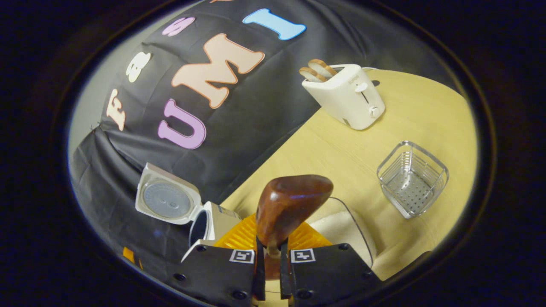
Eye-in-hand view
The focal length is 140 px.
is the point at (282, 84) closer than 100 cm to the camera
yep

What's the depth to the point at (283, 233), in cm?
That's 7.3 cm.

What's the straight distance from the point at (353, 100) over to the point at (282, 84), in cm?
My estimate is 41.7 cm.

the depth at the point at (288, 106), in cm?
Maybe 63.1 cm.

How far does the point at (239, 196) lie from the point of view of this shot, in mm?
Around 624 mm.

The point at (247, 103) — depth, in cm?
Looks like 60.2 cm.

